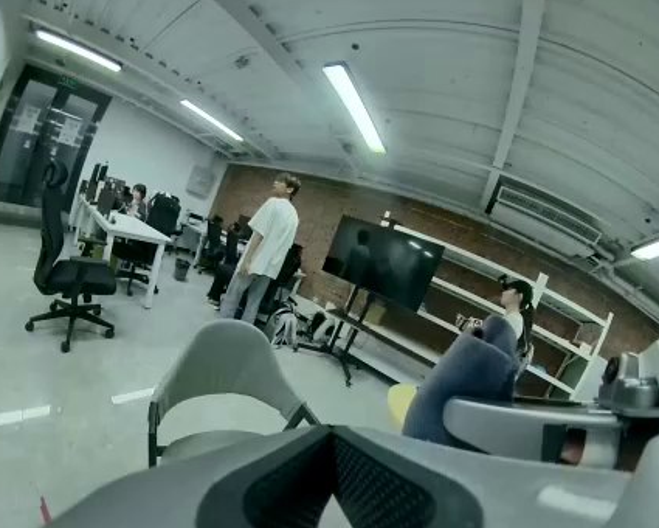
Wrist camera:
Query: Which one is deeper in the image, point (191, 429) or point (340, 274)?
Result: My answer is point (340, 274).
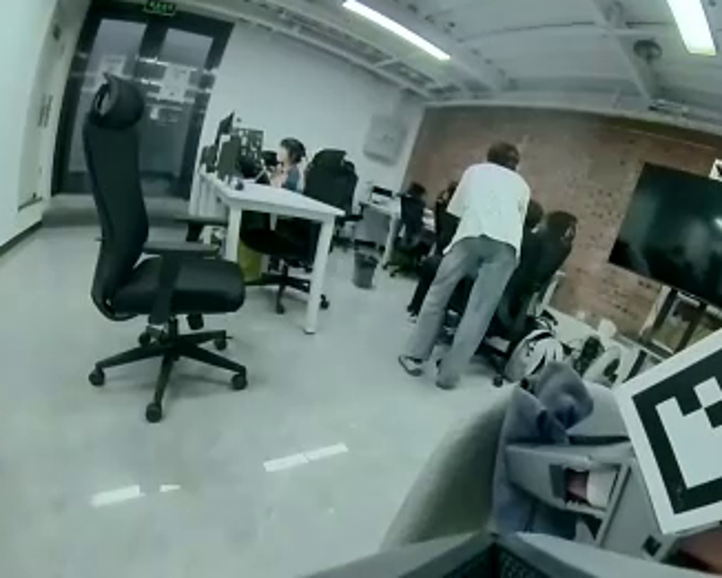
Query: Which one is deeper in the image, point (601, 353) or point (242, 149)?
Result: My answer is point (242, 149).
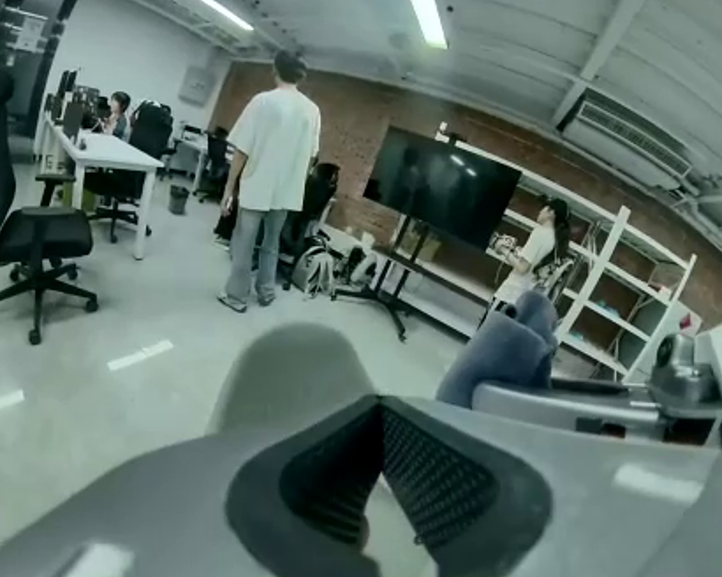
Query: Which one is deeper in the image, point (168, 69) or point (242, 183)?
Result: My answer is point (168, 69).
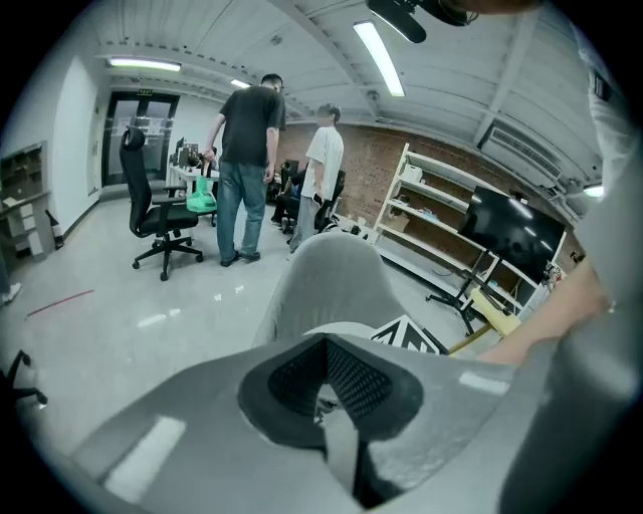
Query: Which one is deeper in the image, point (259, 286) or point (414, 131)?
Result: My answer is point (414, 131).
